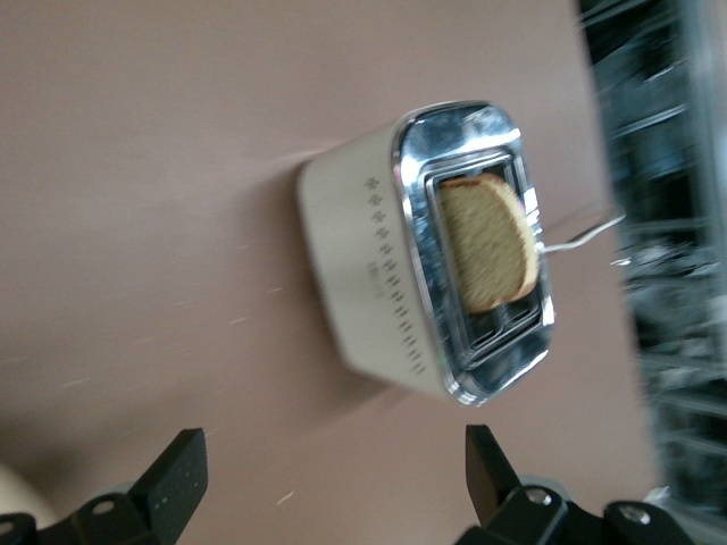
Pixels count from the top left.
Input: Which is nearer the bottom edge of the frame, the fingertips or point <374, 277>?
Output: The fingertips.
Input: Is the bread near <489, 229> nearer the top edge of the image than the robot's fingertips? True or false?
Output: True.
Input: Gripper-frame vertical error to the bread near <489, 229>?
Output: Up by 0.073 m.
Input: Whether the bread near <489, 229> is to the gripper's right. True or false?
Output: True.
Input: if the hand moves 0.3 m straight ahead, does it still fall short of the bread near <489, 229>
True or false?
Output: False.
